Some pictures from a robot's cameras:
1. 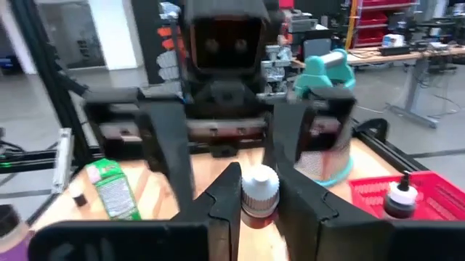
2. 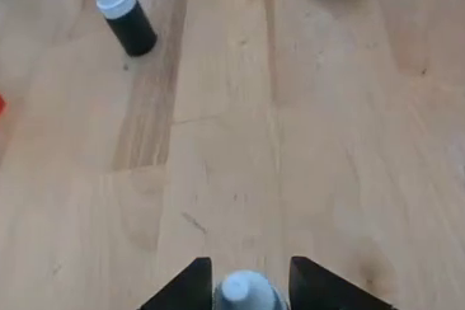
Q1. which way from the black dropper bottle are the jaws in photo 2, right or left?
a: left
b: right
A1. b

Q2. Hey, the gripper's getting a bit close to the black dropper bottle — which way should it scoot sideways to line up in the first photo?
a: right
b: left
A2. a

